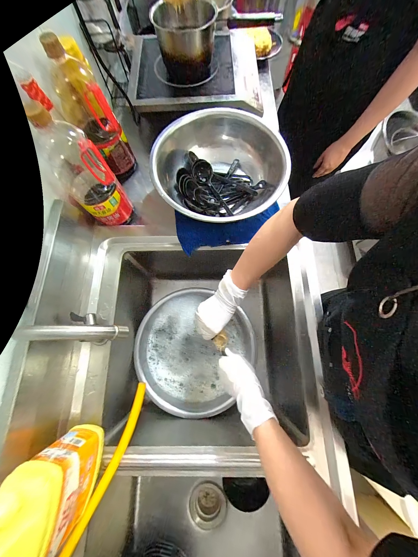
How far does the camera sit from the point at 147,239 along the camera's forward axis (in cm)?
54.7

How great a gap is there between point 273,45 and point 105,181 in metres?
0.896

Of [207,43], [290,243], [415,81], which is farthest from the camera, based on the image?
[207,43]

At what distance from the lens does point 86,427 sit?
0.396 m

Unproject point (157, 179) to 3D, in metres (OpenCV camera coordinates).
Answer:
(-0.127, -0.245, 0.487)

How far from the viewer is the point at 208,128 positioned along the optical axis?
0.587 metres

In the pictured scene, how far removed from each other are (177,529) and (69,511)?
1.684 ft

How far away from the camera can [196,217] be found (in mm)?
470

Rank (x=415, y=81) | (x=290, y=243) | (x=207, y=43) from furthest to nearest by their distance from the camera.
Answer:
(x=207, y=43), (x=415, y=81), (x=290, y=243)

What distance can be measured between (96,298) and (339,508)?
57.6cm

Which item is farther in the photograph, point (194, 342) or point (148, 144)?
point (148, 144)

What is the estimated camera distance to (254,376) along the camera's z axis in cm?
37.5

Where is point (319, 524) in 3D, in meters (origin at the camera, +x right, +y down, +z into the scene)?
(0.120, 0.266, 0.214)

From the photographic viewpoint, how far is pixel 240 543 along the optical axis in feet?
2.056

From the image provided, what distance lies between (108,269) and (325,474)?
2.166 feet

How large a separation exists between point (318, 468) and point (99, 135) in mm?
916

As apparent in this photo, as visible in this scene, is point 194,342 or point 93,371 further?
point 194,342

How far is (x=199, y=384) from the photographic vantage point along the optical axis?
0.641 meters

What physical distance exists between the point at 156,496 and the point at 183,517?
101mm

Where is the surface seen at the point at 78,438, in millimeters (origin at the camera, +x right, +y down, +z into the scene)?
(-234, 288, 354)

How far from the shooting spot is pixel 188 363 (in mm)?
661

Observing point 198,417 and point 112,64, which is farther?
point 112,64

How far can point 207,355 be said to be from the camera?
2.183ft
